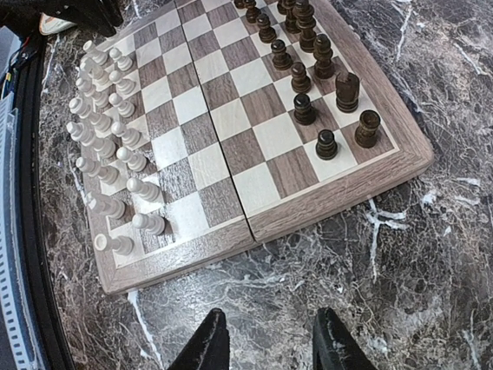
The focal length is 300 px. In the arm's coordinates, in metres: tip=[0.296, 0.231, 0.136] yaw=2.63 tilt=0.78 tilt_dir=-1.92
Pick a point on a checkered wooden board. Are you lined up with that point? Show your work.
Checkered wooden board: at (241, 178)
Where the gripper would land if it went straight down: (298, 291)
Error right in the image ~ -0.038 m
Error up in the image ~ 0.083 m
Image right, in the arm's axes = (cos(yaw), sin(yaw)) = (cos(2.63), sin(2.63)) = (-0.872, 0.490)
Image up, in the arm's axes = (-sin(yaw), cos(yaw)) = (-0.490, -0.872)
Move = error right * image right + error up * image up = -0.038 * (-0.872, 0.490) + 0.083 * (-0.490, -0.872) = (-0.008, -0.091) m
Target = tip + move = (0.296, 0.231) + (-0.008, -0.091) = (0.288, 0.140) m
Distance to move = sqrt((-0.008)**2 + (-0.091)**2) = 0.091 m
Lined up (within 0.02 m)? 0.091 >= 0.02, so no
